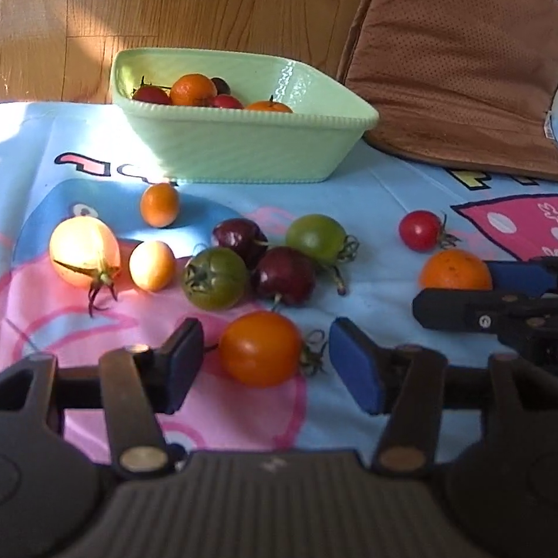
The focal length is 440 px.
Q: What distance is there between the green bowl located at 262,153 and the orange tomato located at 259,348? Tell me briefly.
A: The distance is about 5.7 inches.
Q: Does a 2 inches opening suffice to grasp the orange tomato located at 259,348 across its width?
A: Yes
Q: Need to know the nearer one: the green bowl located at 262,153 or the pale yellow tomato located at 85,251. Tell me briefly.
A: The pale yellow tomato, it seems.
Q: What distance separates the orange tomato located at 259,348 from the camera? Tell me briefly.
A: 5.8 inches.
